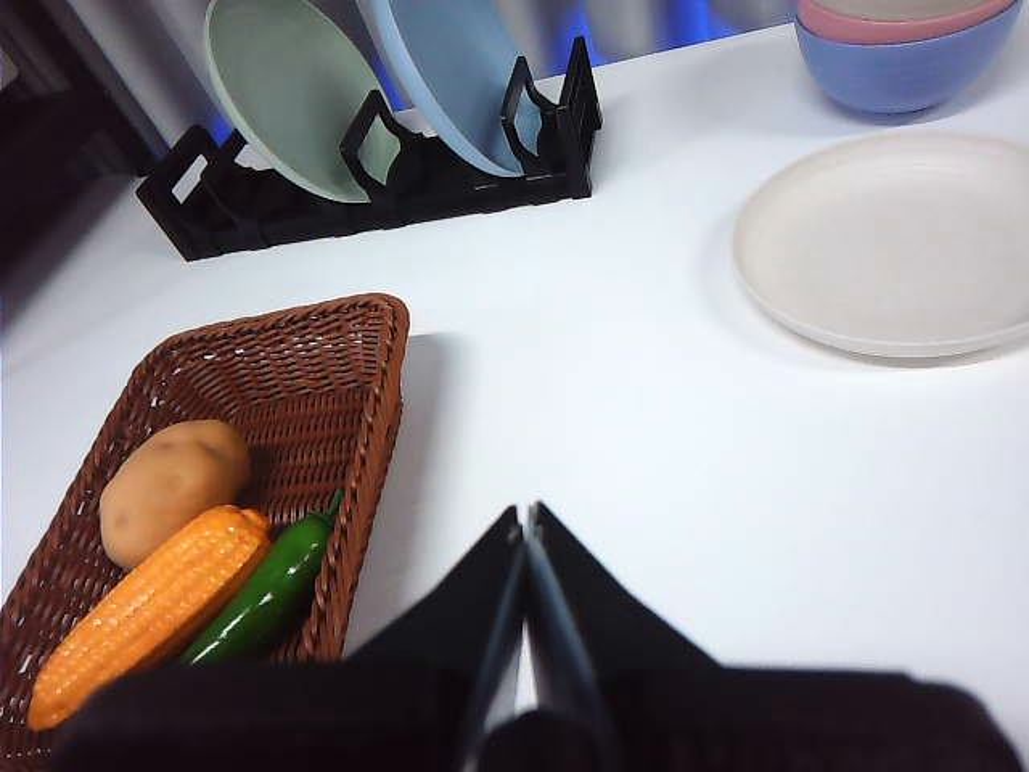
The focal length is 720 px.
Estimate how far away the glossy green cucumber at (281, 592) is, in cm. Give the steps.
Real size ≈ 3.0 cm
Edge pixels: (254, 571), (302, 609)
Size in pixels = √((302 − 254)² + (609 − 571)²) = 61 px
Distance from the camera = focal length × real size / size in pixels = 720 × 3.0 / 61 = 35.4 cm
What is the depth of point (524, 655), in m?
0.333
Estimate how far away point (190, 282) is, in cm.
67.0
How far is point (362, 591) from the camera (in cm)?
39.3
